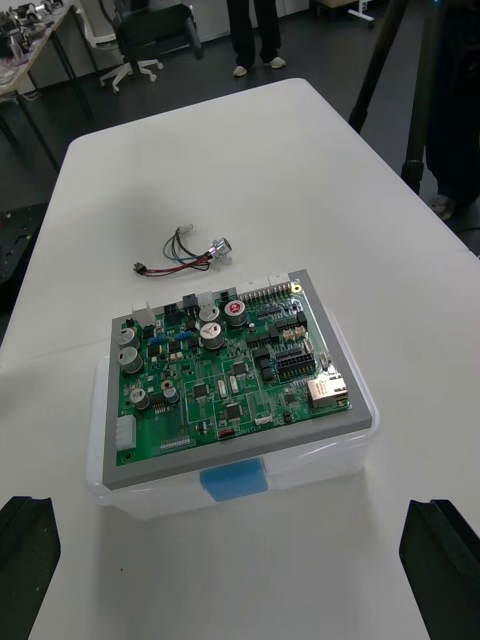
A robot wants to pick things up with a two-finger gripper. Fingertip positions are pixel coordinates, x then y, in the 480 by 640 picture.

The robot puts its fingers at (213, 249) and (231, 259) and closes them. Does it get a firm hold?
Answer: Yes

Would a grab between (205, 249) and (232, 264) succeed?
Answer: Yes

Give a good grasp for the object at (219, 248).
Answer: [[192, 252], [239, 260]]

